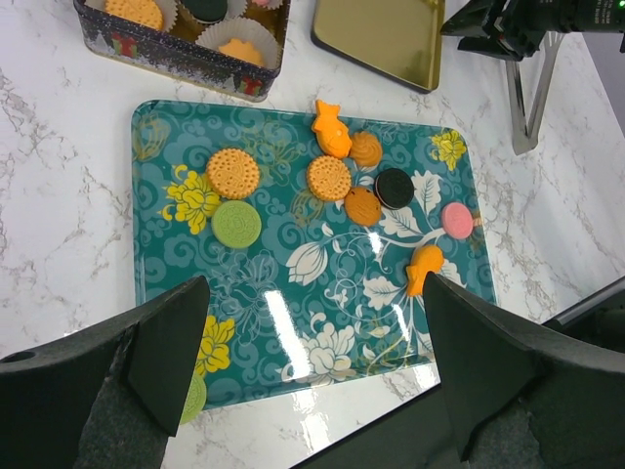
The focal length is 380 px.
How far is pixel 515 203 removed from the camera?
51.2cm

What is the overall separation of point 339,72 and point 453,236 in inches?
9.14

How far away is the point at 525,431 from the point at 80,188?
0.345m

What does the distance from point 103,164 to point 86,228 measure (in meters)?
0.057

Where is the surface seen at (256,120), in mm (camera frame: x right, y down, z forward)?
(-61, -115, 381)

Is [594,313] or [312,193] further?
[594,313]

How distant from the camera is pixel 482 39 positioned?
0.482m

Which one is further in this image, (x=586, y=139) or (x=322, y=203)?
(x=586, y=139)

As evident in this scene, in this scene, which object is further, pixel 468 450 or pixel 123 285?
pixel 123 285

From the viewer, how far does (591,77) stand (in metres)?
0.654

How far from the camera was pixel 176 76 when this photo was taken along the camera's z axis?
36.0 cm

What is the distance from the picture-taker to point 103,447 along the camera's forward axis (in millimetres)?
79

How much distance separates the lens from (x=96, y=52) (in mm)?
336

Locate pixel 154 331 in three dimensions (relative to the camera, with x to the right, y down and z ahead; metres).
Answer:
(-0.044, 0.026, 0.102)

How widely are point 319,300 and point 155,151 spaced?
0.664 feet

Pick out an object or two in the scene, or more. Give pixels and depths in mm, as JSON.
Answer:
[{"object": "tin", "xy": [167, 50], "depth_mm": 325}, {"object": "cookies", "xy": [329, 178], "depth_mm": 388}, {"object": "tray", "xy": [293, 323], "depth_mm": 355}]

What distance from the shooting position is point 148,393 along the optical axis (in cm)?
9.9

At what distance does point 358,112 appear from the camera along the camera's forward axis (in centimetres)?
44.0
